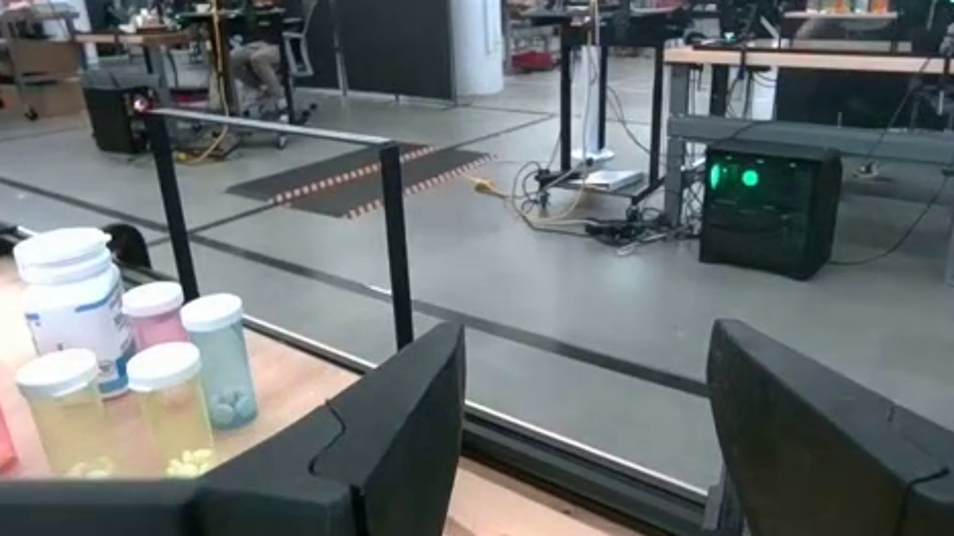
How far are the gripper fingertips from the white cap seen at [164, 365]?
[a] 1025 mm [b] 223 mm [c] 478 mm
b
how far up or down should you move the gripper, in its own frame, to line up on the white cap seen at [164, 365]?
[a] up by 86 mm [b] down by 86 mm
b
